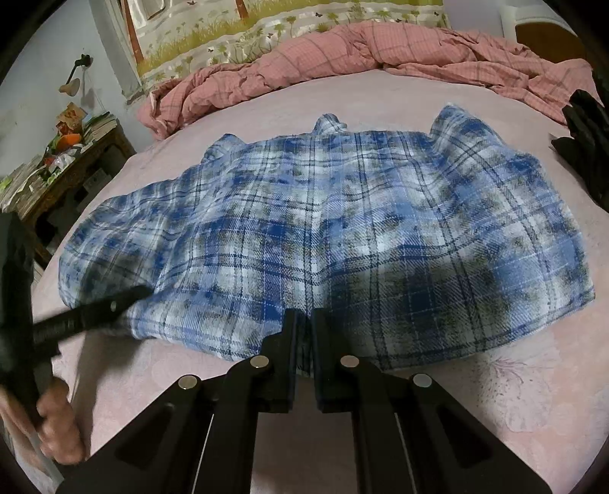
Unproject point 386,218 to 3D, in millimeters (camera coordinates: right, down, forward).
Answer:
(52, -24, 139)

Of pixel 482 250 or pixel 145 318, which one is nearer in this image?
pixel 482 250

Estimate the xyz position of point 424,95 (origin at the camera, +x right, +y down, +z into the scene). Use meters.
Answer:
(0.228, -0.307, 0.322)

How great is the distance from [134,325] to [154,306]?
0.02 m

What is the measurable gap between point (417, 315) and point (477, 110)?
0.39m

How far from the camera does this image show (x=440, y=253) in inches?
4.68

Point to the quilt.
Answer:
[343,49]

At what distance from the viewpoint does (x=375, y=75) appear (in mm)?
518

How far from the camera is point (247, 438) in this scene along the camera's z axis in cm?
4.6

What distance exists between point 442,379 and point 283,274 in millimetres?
107

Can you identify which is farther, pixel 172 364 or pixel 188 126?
pixel 188 126

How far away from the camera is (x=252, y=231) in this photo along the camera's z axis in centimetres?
15.0

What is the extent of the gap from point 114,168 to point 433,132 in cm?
172.1

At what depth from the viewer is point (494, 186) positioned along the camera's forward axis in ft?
0.32

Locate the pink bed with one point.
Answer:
[513,398]

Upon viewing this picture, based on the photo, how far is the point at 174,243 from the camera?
19.2 centimetres

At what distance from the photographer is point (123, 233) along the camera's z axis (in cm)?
20.7

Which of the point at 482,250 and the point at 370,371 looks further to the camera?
the point at 482,250

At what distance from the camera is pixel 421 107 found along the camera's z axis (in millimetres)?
284
